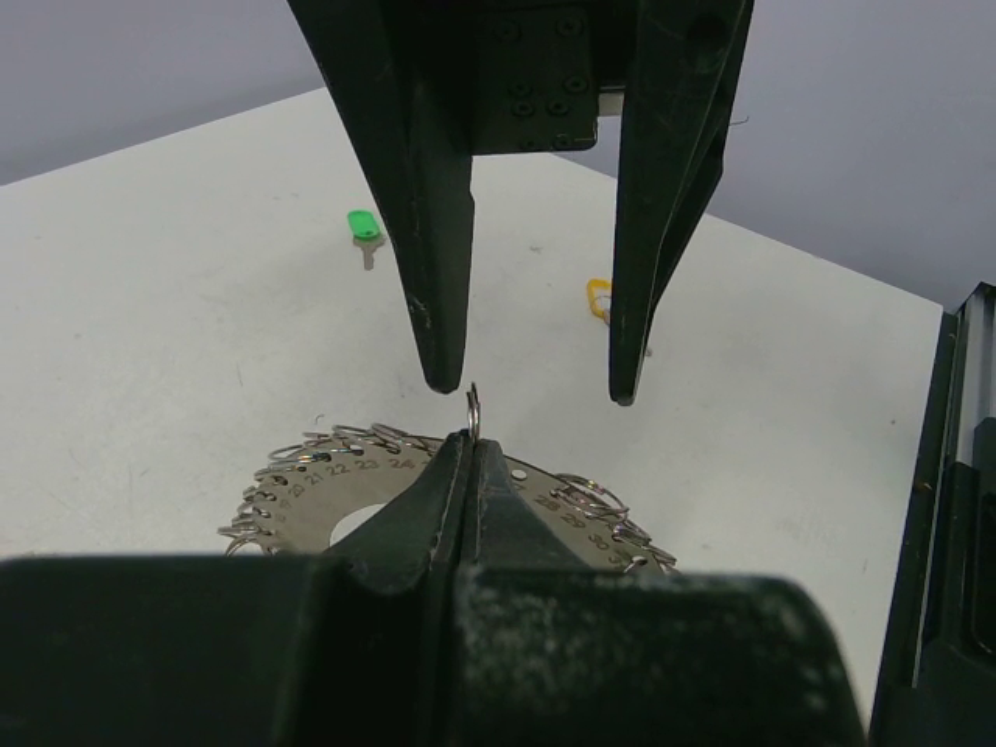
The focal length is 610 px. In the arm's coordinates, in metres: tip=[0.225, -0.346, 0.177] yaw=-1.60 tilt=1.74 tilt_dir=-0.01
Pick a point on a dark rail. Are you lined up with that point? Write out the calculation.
Dark rail: pixel (950, 514)
Where the gripper would land, going straight down: (436, 710)
Offset right in the image ≈ 0.299 m
Offset up in the image ≈ 0.127 m
Image right, in the arm's axes = (cos(yaw), sin(yaw)) = (cos(-1.60), sin(-1.60)) = (-0.029, -1.000)
Image up, in the arm's axes = (-sin(yaw), cos(yaw)) = (1.000, -0.029)
Move = offset right × image right + offset up × image up = 0.299 × (-0.029, -1.000) + 0.127 × (1.000, -0.029) = (0.118, -0.303) m
Goal = tip + move = (0.225, -0.346) + (0.118, -0.303) = (0.343, -0.649) m
Length of the move = √(0.118² + (-0.303)²) = 0.325 m
Lined up (within 0.02 m)? 0.325 ≥ 0.02, so no
